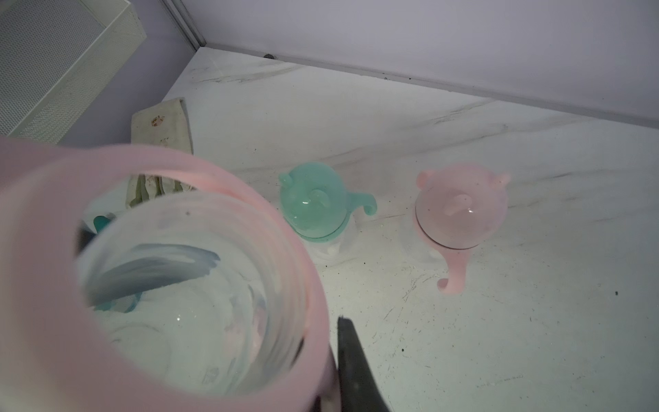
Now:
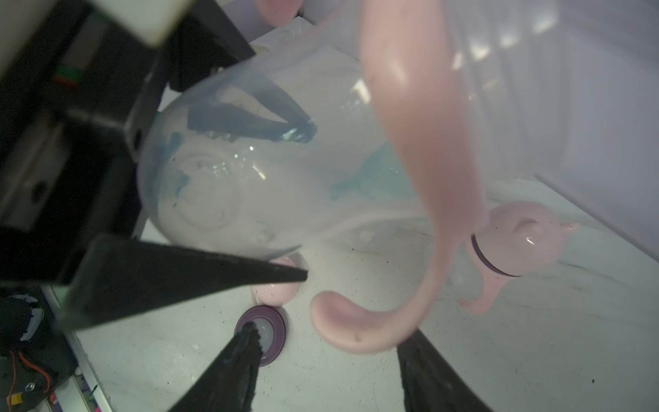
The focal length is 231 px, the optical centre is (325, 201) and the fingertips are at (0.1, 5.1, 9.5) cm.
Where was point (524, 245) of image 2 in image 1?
[464, 216]
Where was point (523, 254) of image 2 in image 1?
[466, 226]
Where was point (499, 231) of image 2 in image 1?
[433, 213]
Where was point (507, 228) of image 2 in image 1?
[438, 207]
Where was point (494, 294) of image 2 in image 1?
[463, 269]
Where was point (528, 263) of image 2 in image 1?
[476, 231]
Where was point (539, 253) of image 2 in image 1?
[481, 218]
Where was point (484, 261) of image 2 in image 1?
[437, 243]
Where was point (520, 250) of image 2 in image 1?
[461, 223]
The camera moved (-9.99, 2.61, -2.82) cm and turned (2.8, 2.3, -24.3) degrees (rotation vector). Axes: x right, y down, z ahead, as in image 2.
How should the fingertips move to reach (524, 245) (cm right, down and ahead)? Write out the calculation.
Match in image 1: (464, 216)
Lens distortion: small
Corrected for the turn = (464, 216) rotated by (-2.8, -2.3, 24.3) degrees = (433, 280)
Disparity in x = 433 - 524 = -91 px
Pixels from centre = 433 - 325 = 108 px
Depth = (focal length * move right - pixels from centre * move ahead) / disparity = (231 * (-9.99) - 108 * (-2.82)) / (-91) = (-2307.69 - (-304.56)) / (-91) = -2003.13 / (-91) = 22.0 cm
Right of the camera ~ 19.0 cm
Down from the camera ~ 3.9 cm
From the fingertips = (right, down, depth) - fingertips = (19.0, 3.9, 22.0) - (0.1, 5.1, 9.5) = (18.9, -1.2, 12.5) cm
Would closing now pinch that exact spot? no
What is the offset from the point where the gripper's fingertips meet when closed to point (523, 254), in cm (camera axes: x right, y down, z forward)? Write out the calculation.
Match in image 1: (466, 226)
Lens distortion: small
Corrected for the turn = (466, 226) rotated by (-2.8, -2.3, 24.3) degrees = (431, 290)
Disparity in x = 431 - 523 = -92 px
Pixels from centre = 431 - 325 = 106 px
Depth = (focal length * move right - pixels from centre * move ahead) / disparity = (231 * (-9.99) - 106 * (-2.82)) / (-92) = (-2307.69 - (-298.92)) / (-92) = -2008.77 / (-92) = 21.8 cm
Right of the camera ~ 18.7 cm
Down from the camera ~ 4.7 cm
From the fingertips = (right, down, depth) - fingertips = (18.7, 4.7, 21.8) - (0.1, 5.1, 9.5) = (18.6, -0.4, 12.3) cm
Would closing now pinch that exact spot? no
